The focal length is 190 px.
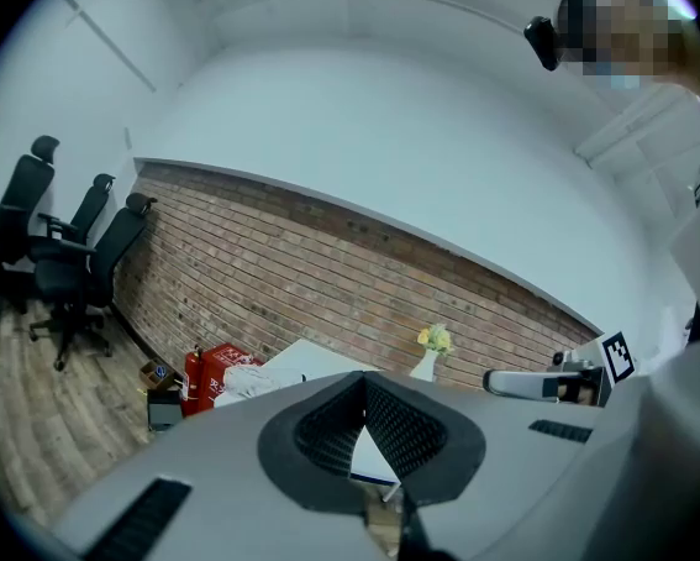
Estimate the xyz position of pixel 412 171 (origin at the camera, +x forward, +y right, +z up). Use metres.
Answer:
(0.775, 0.291, 0.517)

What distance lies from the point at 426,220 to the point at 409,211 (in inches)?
3.36

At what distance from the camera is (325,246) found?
3.029ft

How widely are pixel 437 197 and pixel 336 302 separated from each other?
2.260 ft

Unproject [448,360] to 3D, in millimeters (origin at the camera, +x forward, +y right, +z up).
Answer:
(836, 503, -410)

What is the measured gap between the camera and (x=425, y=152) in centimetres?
77.4

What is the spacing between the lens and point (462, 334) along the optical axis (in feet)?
2.766

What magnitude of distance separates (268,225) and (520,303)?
58.62 inches

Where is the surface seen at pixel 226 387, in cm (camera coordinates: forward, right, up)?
(33.5, -27.3, -23.2)

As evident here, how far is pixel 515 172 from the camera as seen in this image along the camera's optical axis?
726 millimetres

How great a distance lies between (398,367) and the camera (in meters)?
0.849

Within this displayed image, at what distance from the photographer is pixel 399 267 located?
2.926 ft

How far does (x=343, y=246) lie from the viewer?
91.8 centimetres

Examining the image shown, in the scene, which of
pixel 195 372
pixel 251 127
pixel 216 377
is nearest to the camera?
pixel 216 377

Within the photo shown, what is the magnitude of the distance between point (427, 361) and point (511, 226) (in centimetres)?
78.0

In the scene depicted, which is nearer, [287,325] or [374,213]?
[374,213]

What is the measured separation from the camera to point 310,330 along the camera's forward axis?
892mm

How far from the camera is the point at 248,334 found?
0.910m

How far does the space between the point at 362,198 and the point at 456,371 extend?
3.205 feet

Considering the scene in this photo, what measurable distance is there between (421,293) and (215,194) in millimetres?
1366

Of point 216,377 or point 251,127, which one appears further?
point 251,127

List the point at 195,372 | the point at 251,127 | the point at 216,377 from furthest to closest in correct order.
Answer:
the point at 251,127 > the point at 195,372 > the point at 216,377
